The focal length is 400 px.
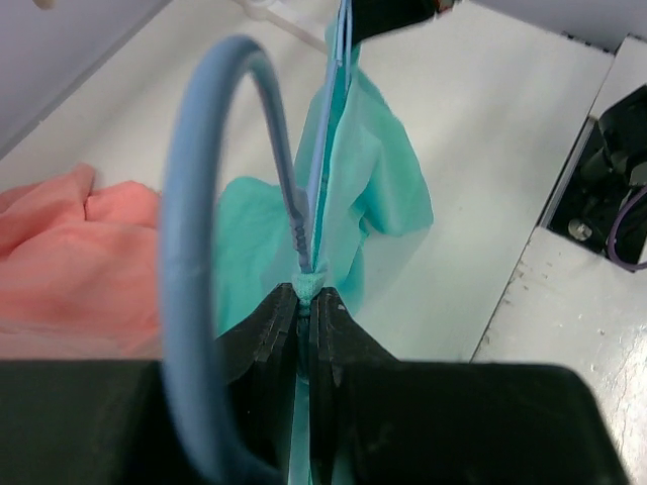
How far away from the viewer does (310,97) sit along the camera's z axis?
604 millimetres

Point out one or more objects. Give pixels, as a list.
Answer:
- hanger (192, 253)

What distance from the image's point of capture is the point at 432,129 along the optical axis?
0.576 metres

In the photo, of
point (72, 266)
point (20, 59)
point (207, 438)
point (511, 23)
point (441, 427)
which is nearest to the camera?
point (441, 427)

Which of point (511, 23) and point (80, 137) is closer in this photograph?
point (80, 137)

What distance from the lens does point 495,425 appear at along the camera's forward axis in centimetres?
3.0

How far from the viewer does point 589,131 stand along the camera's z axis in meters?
0.567

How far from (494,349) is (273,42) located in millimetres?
569

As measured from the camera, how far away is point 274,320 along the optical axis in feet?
0.341

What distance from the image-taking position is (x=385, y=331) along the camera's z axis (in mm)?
471

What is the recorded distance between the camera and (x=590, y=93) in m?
0.594

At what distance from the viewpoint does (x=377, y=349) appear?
87 millimetres

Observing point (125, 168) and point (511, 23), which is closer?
point (125, 168)

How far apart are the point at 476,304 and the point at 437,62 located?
392mm

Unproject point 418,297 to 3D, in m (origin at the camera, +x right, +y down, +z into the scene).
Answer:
(0.121, 0.060, 0.485)

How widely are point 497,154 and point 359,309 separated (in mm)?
302

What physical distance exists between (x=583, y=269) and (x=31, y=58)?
2.698ft

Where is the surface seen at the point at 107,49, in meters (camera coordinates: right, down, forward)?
(-0.356, -0.335, 0.656)
